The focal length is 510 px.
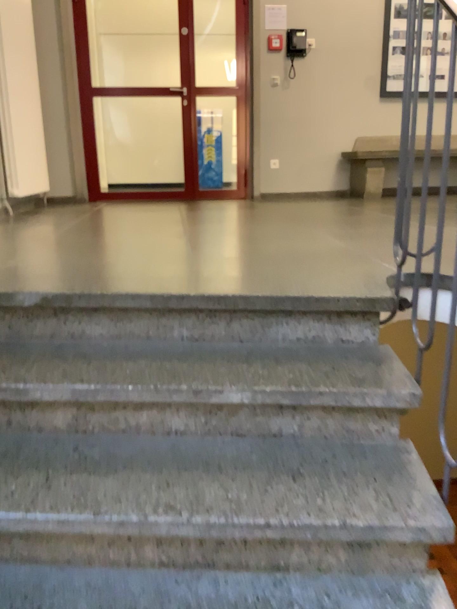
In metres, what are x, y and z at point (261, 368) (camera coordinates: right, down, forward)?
(0.10, 0.20, 1.44)

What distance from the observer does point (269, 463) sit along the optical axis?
1.28 m

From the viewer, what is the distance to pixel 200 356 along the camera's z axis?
152 cm

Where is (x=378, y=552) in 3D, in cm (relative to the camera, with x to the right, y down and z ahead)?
(34, 57, 115)

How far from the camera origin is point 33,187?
4254mm

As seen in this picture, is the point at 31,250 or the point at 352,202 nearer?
the point at 31,250

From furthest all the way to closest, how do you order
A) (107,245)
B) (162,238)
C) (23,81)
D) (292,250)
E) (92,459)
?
(23,81), (162,238), (107,245), (292,250), (92,459)

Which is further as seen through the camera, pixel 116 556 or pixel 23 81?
pixel 23 81

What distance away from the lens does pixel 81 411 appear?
1435 millimetres

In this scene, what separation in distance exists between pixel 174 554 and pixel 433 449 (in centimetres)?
67

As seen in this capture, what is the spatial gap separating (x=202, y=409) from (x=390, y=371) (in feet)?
1.72

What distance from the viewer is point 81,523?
110cm

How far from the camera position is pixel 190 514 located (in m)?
1.10

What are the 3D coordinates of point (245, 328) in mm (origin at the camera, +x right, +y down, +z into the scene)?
(57, 98, 1655)

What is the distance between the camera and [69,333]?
1.68 meters

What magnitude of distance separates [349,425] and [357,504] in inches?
11.3

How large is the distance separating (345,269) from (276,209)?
2361 mm

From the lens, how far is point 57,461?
1.29 meters

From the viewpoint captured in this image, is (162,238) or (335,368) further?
(162,238)

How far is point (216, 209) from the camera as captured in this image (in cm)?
417

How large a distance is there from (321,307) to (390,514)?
24.9 inches

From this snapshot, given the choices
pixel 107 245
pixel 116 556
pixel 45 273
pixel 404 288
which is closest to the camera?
pixel 116 556

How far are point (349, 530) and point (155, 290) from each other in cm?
87
